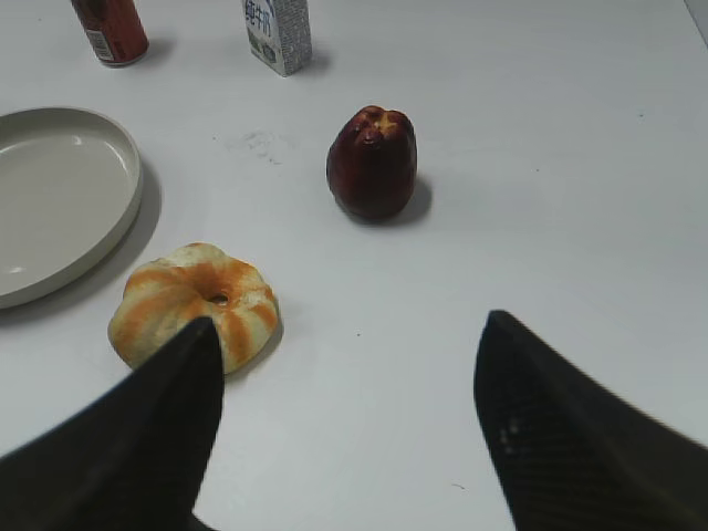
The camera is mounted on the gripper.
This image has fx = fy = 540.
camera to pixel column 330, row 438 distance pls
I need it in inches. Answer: Around 12.9 in.
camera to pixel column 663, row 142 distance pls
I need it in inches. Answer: Around 18.5 in.
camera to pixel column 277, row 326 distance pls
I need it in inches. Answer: Around 14.9 in.
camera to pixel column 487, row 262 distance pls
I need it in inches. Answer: Around 15.8 in.
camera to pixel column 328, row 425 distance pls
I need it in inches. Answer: Around 13.1 in.
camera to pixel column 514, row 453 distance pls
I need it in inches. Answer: Around 4.0 in.
